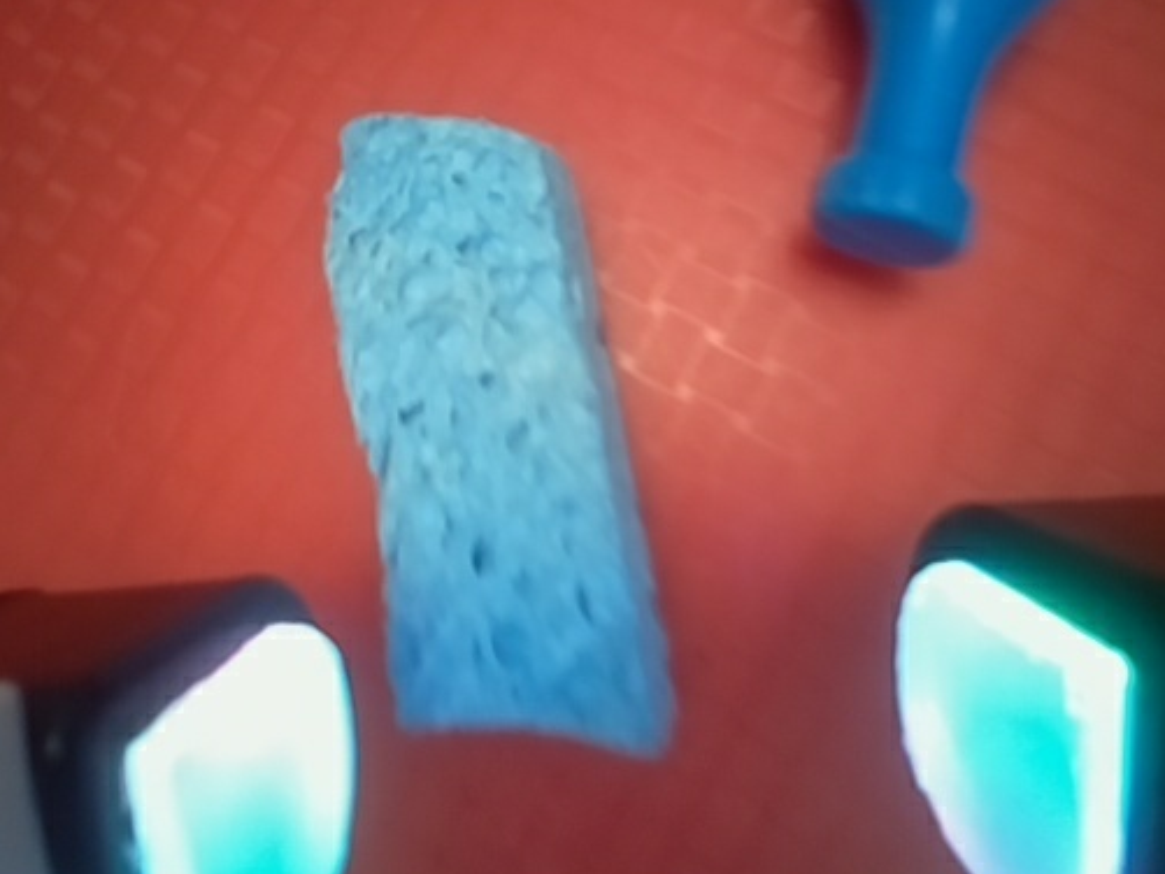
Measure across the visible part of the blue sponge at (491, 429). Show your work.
Real size ≈ 6.6 cm
Edge pixels: (442, 120), (539, 730)
Size in pixels = √((539 − 442)² + (730 − 120)²) = 618 px
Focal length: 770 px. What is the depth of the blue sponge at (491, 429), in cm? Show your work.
Distance = focal length × real size / size in pixels = 770 × 6.6 / 618 = 8.2 cm
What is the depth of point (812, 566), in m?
0.10
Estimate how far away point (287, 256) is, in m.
0.10
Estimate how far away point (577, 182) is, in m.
0.10
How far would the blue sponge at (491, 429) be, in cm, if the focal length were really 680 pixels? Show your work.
Distance = focal length × real size / size in pixels = 680 × 6.6 / 618 = 7.3 cm
